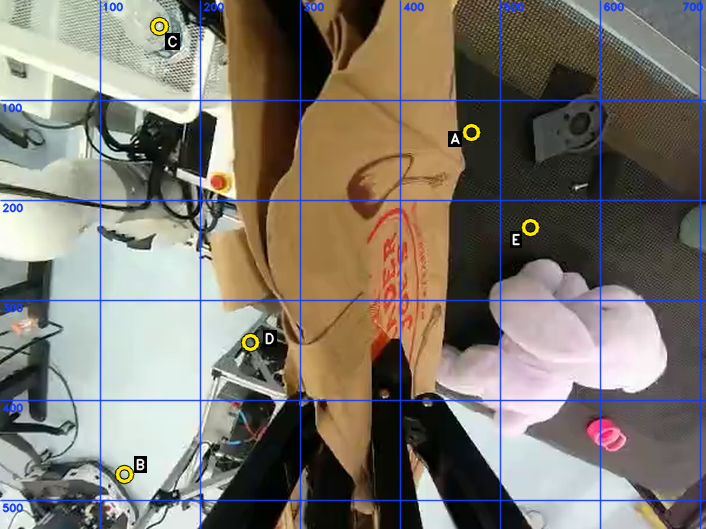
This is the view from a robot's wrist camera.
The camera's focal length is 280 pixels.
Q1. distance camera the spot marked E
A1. 17.8 inches

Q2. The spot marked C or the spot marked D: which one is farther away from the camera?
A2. the spot marked D

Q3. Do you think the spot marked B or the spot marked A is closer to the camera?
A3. the spot marked A

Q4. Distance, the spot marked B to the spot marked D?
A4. 68.3 inches

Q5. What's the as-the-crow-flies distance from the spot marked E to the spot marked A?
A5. 7.1 inches

